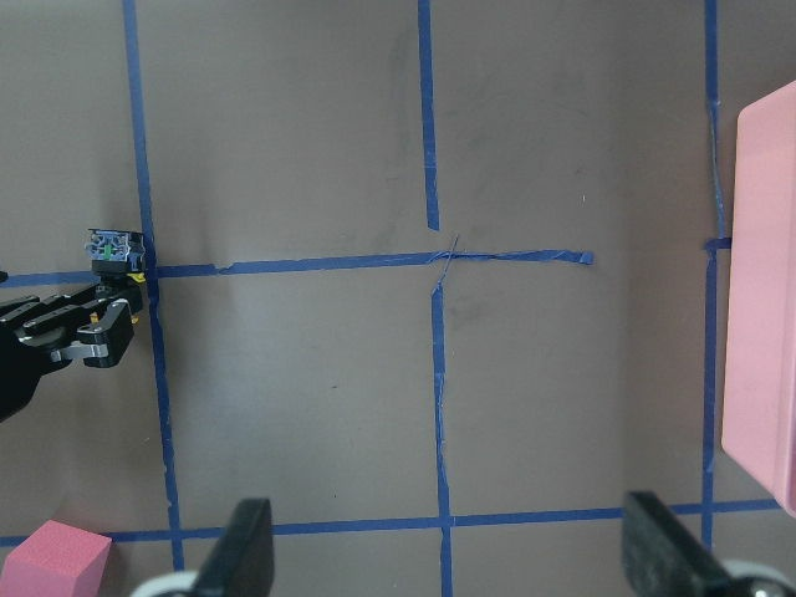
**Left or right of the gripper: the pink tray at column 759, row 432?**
Right

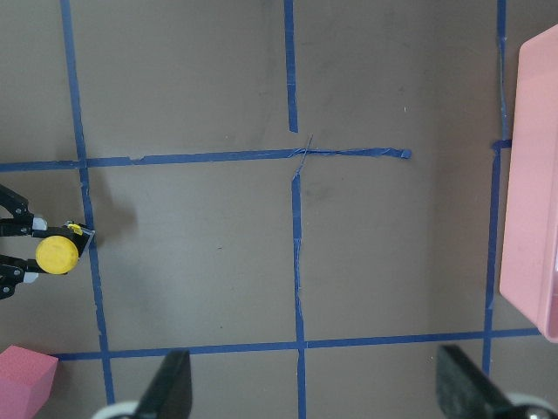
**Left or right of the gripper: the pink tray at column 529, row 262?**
Right

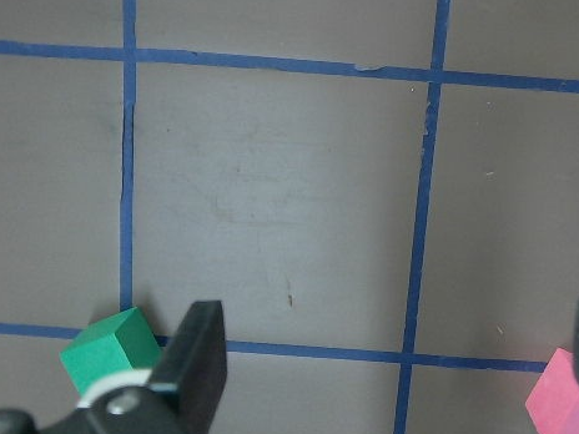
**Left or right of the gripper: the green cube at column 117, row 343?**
Left

